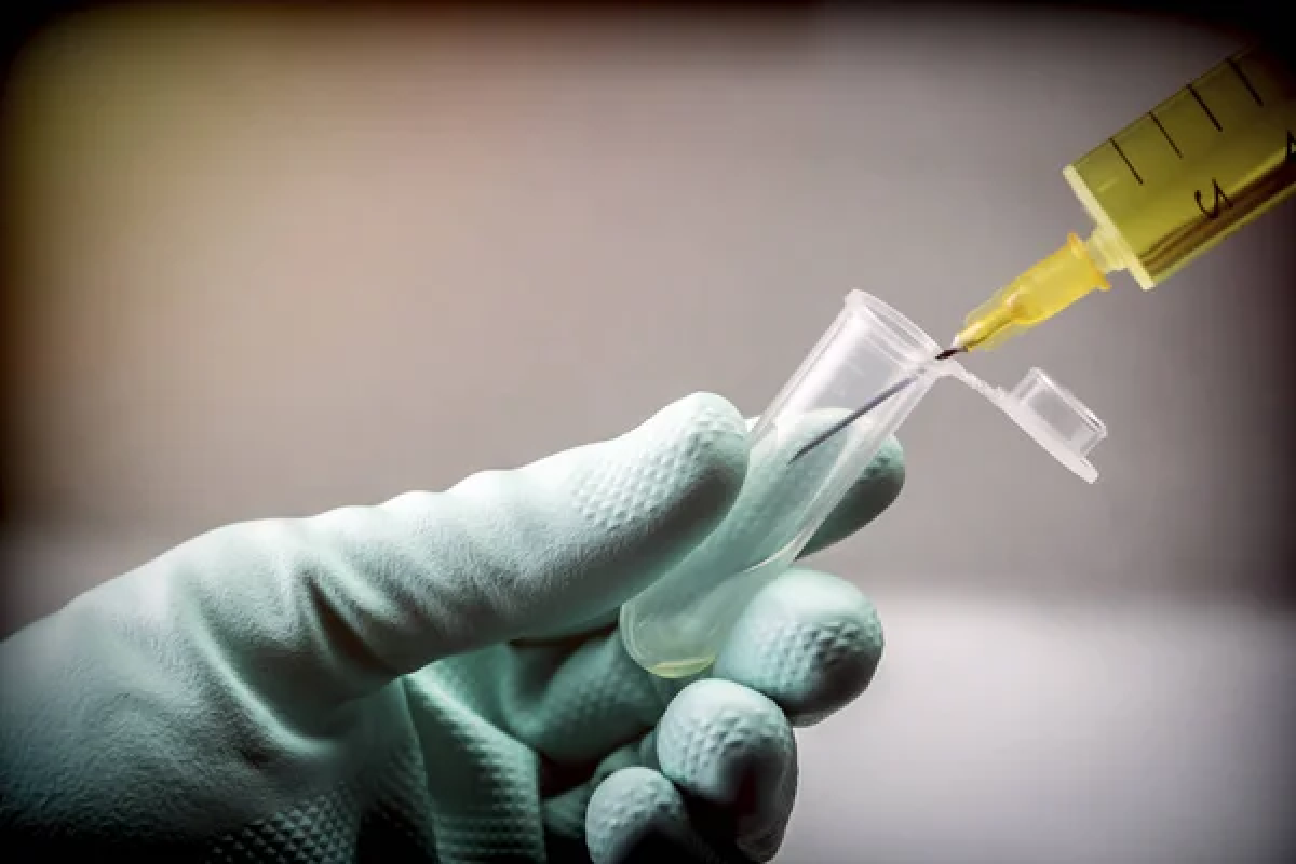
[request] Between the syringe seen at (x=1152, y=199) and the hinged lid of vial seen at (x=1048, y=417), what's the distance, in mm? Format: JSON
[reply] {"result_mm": 22}
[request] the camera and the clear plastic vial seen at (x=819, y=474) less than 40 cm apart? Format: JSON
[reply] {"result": true}
